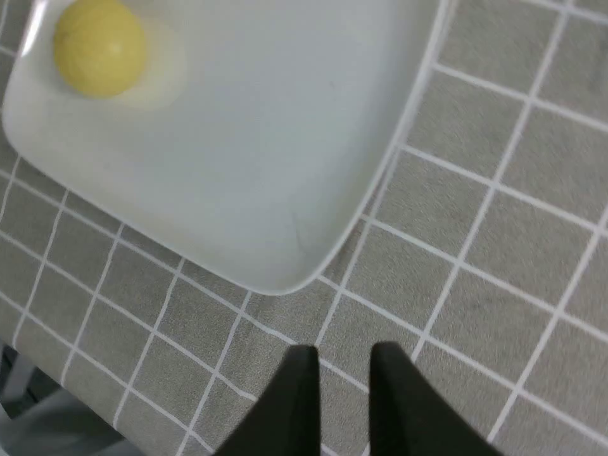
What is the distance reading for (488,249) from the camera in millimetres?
270

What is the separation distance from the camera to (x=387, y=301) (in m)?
0.29

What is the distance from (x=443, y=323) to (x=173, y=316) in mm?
160

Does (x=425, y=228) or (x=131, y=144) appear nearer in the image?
(x=425, y=228)

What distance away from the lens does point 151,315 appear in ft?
1.16

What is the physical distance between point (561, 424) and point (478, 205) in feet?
0.35

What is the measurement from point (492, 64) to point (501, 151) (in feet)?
0.13

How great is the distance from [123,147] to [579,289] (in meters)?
0.26

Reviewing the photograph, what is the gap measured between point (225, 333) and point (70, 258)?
0.12 meters

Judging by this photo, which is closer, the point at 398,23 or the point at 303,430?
the point at 303,430

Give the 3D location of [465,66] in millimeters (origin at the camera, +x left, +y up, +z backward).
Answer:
(-76, 76, -272)

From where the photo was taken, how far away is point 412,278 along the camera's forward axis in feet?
0.94

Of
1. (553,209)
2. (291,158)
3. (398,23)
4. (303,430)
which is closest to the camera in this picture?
(303,430)

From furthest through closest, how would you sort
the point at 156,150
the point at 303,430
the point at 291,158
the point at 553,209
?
the point at 156,150
the point at 291,158
the point at 553,209
the point at 303,430

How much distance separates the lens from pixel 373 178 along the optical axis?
0.888 feet

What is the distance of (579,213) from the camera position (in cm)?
25.3

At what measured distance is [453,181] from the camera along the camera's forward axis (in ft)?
0.90

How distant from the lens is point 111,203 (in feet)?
1.15

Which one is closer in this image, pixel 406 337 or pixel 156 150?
pixel 406 337

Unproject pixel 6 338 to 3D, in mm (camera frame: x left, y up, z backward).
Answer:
(206, -77, -403)

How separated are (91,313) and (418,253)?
0.22 meters

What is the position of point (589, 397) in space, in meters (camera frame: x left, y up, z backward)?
(-0.128, -0.076, -0.254)

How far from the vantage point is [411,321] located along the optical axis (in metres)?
0.29
